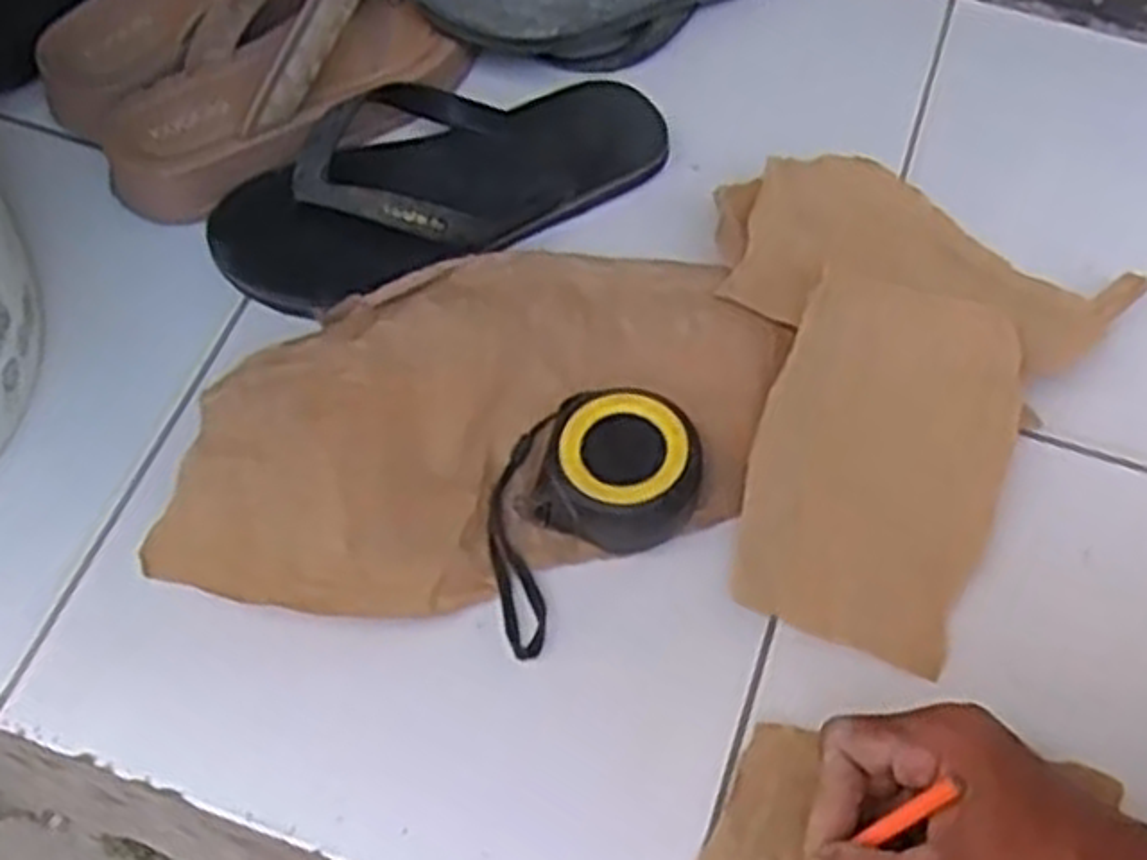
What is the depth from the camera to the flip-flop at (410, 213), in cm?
64.8
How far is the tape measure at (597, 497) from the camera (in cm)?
55.9
